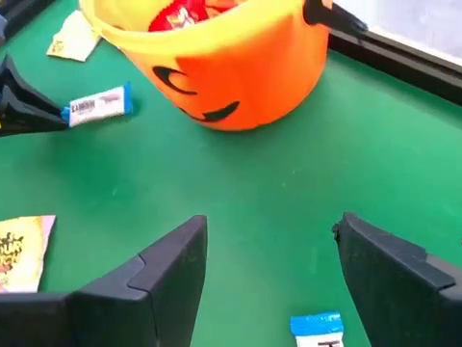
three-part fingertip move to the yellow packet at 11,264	22.5 cm to the left, 12.1 cm down, 13.8 cm forward
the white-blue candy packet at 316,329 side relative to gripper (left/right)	right
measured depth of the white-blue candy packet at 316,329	20.3 cm
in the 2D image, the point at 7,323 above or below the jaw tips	below
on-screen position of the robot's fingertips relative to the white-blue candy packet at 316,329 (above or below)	above
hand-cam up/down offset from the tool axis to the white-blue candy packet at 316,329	11.1 cm down
